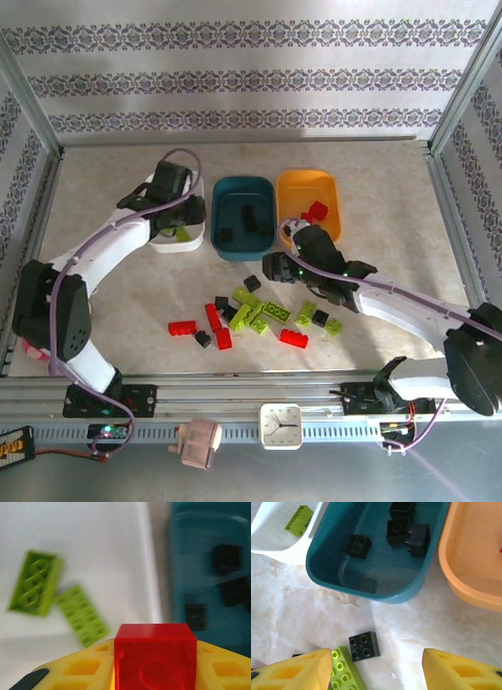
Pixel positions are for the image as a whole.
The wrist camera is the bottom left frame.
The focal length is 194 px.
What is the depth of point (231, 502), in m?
0.26
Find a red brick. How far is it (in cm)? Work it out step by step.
Position in the image: (154, 661)
Edges: (114, 659), (196, 659)
Span in pixels = 196 - 114 = 82 px
True span: about 3.0 cm
Distance = focal length * true span / span in pixels = 194 * 3.0 / 82 = 7.1 cm
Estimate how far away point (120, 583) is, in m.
0.23
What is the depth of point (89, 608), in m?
0.20
